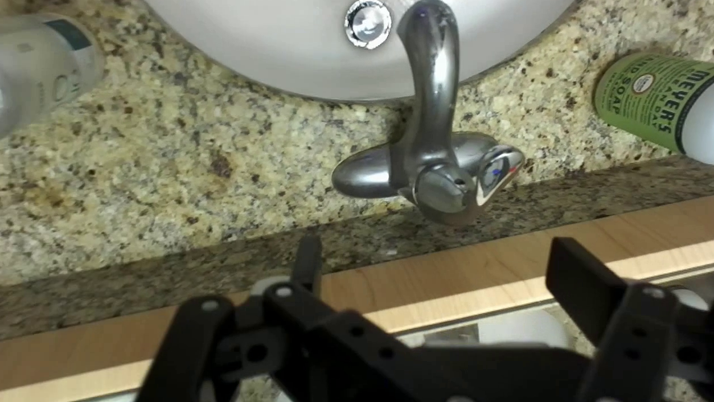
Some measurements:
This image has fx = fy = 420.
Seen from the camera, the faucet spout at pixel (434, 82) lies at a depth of 28.7 centimetres.
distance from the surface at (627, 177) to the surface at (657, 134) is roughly 8.8 centimetres
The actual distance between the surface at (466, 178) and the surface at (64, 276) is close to 37.6 centimetres.
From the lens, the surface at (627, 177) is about 41.1 centimetres away.
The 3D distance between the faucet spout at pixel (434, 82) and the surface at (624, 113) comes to 18.7 centimetres.
